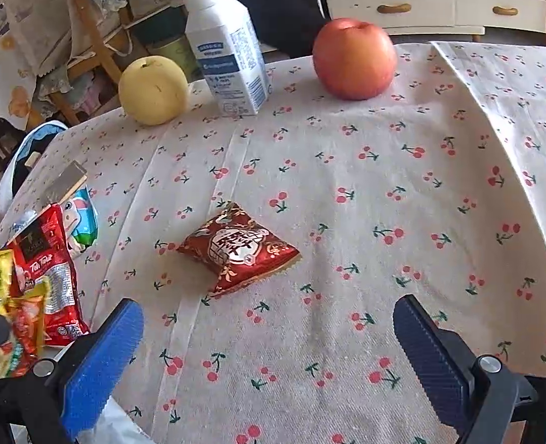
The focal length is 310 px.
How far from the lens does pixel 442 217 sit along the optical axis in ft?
0.565

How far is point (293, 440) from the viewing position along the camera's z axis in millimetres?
125

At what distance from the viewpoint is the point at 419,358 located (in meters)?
0.084

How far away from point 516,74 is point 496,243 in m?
0.228

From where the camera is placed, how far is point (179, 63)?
1.370 m

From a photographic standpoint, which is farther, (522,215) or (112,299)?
(112,299)

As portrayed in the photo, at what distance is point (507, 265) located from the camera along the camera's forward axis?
14.0 centimetres

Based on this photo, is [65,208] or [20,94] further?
[20,94]

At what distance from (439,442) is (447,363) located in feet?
0.266

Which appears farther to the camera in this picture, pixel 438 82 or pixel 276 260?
pixel 438 82

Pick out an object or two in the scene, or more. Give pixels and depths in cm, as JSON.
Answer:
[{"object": "apple", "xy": [353, 58], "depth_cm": 22.7}, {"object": "low white sideboard", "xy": [435, 7], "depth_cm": 92.6}, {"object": "small red snack pouch", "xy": [238, 253], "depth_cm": 16.7}, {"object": "cherry-print tablecloth", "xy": [420, 182], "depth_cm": 19.2}]

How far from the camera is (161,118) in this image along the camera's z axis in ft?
1.039

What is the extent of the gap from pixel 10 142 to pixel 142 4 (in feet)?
3.620

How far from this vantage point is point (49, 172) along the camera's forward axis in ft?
1.215

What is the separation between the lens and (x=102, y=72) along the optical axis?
161.1cm

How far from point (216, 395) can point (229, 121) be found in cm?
24.4

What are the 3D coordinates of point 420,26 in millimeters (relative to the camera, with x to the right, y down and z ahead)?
(624, -814, 1011)

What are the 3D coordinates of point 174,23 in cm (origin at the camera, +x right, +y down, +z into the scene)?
(-46.3, -93.4, 120.0)
